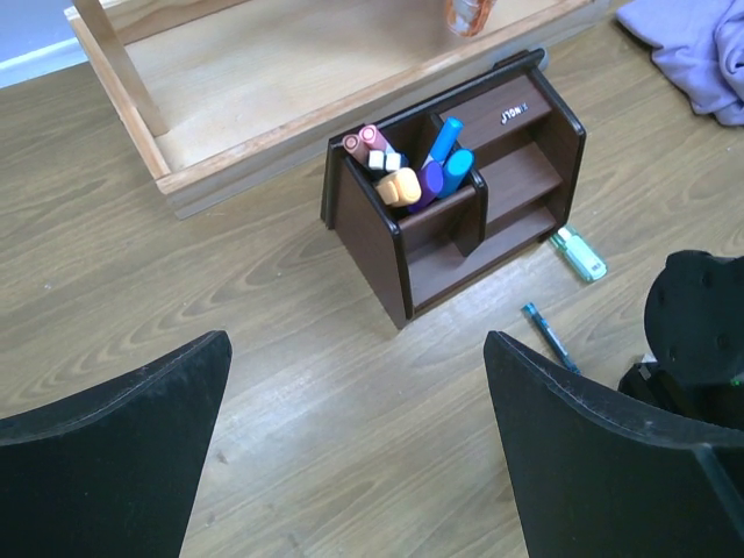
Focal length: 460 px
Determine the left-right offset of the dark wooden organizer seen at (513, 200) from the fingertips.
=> right: 12.4 cm
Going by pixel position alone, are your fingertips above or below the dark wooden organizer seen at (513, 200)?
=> below
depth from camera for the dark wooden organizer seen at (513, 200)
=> around 38.7 cm
